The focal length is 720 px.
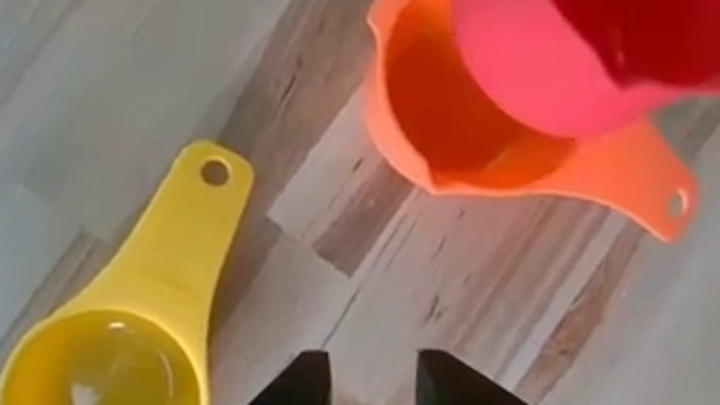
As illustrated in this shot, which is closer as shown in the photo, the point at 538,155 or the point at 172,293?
the point at 172,293

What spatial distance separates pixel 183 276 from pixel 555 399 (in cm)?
17.5

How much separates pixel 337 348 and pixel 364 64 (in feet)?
0.394

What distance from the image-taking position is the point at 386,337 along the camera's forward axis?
302 mm

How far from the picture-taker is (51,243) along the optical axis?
10.88 inches

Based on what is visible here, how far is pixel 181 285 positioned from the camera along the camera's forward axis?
9.74 inches

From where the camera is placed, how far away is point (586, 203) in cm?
32.4

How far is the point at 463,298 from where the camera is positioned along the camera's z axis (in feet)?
1.017

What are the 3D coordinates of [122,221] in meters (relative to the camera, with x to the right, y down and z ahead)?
(-0.096, 0.008, 0.283)

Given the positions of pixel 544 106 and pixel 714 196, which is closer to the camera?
pixel 544 106

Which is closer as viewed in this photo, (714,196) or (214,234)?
(214,234)

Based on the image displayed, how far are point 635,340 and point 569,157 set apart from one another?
0.111 meters

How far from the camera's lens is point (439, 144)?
0.938 feet

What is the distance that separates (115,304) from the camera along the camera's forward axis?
24.1 cm

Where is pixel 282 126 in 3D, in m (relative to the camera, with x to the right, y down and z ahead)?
(-0.032, -0.031, 0.298)

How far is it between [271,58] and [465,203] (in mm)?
102

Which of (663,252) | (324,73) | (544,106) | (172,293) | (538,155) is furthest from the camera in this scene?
(663,252)

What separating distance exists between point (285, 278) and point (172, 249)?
2.33 inches

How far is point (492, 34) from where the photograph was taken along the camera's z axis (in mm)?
212

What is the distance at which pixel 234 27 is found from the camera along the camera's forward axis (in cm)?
29.7

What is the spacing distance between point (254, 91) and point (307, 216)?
0.056 meters

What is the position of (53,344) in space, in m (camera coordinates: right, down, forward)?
(-0.110, 0.051, 0.246)

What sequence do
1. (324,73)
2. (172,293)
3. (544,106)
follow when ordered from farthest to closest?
(324,73), (172,293), (544,106)
